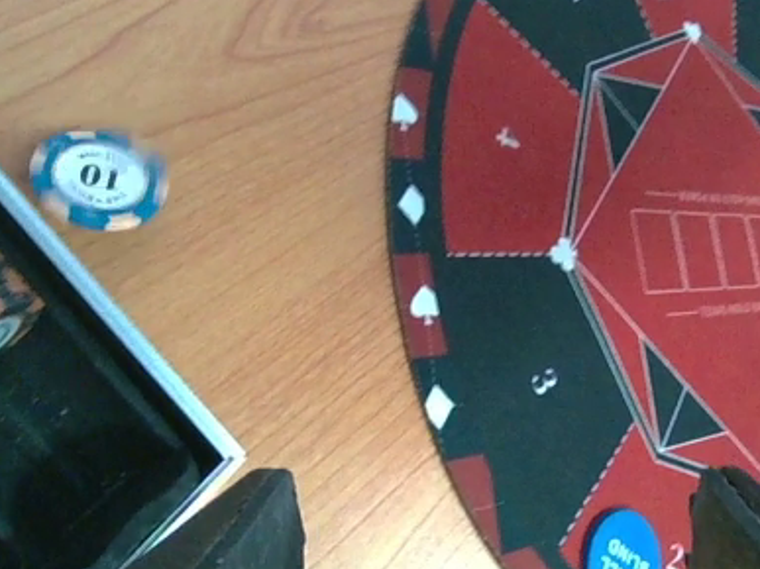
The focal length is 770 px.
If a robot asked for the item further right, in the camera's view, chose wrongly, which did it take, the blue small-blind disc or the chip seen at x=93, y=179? the chip
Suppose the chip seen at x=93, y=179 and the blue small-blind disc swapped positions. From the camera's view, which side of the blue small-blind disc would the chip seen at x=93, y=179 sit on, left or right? right
